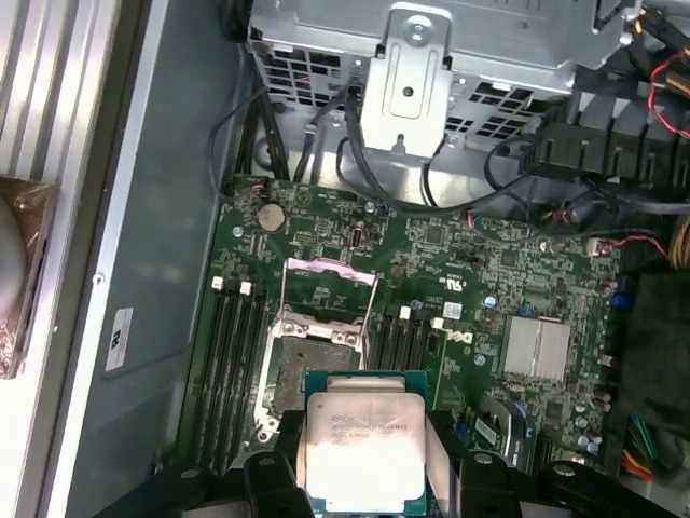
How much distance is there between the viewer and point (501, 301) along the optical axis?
32.0cm

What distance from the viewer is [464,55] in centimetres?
24.7

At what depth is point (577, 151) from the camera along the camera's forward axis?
0.25 meters

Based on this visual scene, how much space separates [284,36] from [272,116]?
0.09 meters

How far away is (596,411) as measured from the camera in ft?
1.04

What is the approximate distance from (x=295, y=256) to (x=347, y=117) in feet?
0.37

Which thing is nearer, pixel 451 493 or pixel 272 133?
pixel 451 493

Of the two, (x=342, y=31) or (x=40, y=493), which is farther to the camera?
(x=342, y=31)

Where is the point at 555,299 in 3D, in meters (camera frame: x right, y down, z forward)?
(0.161, 0.027, 0.321)

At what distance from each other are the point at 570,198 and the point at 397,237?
130mm

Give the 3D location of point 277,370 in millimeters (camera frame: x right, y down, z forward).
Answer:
(-48, 78, 315)

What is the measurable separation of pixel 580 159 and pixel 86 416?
11.25 inches

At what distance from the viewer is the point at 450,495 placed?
0.11 meters

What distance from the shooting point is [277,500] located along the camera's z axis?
0.09 meters

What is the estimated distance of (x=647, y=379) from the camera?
27.1 centimetres

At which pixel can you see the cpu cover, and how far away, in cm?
(329, 267), 32.0 cm

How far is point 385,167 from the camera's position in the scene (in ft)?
1.11

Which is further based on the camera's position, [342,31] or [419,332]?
[419,332]
